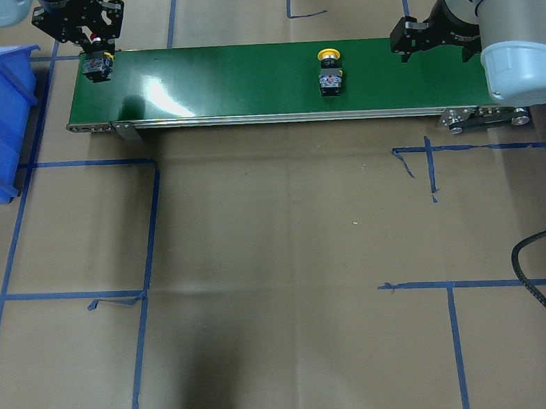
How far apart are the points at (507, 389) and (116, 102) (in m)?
0.778
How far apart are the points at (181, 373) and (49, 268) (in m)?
0.292
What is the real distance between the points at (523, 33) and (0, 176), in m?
0.818
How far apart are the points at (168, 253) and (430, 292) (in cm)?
43.3
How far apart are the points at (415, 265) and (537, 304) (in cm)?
19.0
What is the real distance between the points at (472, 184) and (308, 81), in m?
0.336
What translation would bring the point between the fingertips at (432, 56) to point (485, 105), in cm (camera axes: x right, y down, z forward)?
11.8, 6.6, 8.7
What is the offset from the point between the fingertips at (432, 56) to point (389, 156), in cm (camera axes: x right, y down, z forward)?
-3.7, 15.2, 12.9
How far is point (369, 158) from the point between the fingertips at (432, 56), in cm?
21.4
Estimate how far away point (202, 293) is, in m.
0.793
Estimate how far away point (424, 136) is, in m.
0.883
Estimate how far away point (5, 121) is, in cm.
86.3
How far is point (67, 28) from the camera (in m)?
0.736
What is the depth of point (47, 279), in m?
0.813
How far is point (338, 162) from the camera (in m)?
0.871
